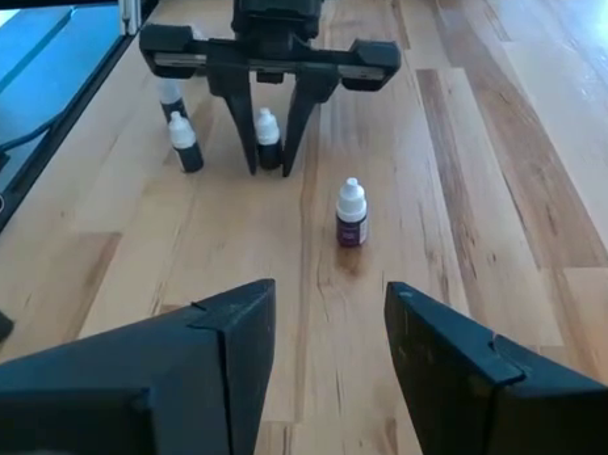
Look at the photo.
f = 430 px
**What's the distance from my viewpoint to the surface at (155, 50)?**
0.293 meters

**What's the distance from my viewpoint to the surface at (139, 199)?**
0.314 meters

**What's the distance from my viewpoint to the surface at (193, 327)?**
0.067 meters

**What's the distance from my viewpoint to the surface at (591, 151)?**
0.316 meters

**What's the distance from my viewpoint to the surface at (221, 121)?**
0.373 meters

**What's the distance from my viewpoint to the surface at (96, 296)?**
0.260 meters

